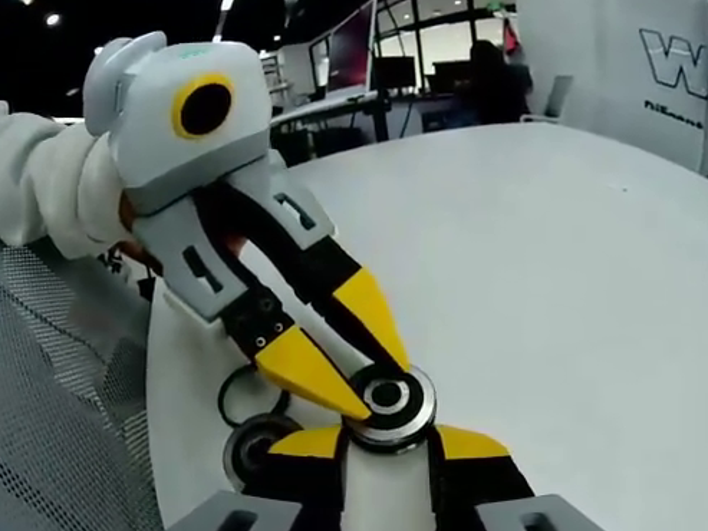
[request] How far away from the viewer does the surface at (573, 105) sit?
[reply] It's 53.3 in away.
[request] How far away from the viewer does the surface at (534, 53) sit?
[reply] It's 57.5 in away.
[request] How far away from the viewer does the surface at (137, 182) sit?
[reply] It's 3.8 in away.
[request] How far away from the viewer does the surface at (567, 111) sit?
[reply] It's 55.4 in away.
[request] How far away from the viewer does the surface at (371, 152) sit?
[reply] It's 23.2 in away.
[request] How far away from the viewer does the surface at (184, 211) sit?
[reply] It's 4.9 in away.
